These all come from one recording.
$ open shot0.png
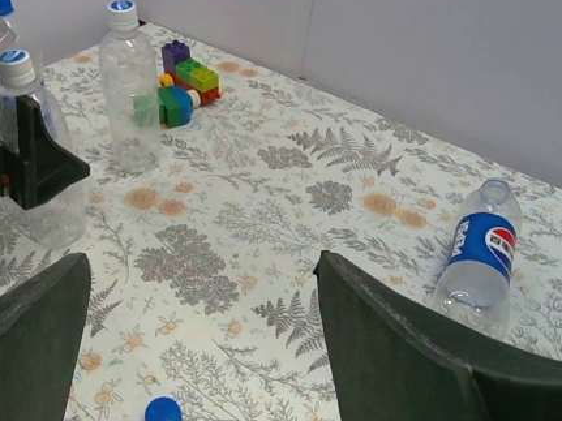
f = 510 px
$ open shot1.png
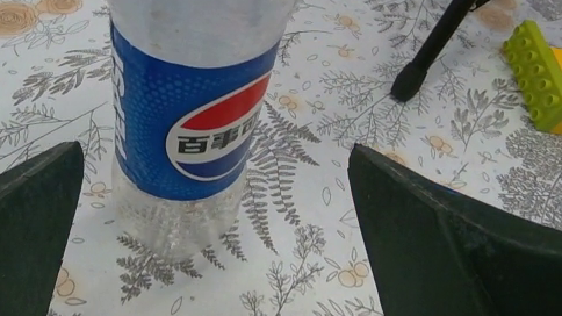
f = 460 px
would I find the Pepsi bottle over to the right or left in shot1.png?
left
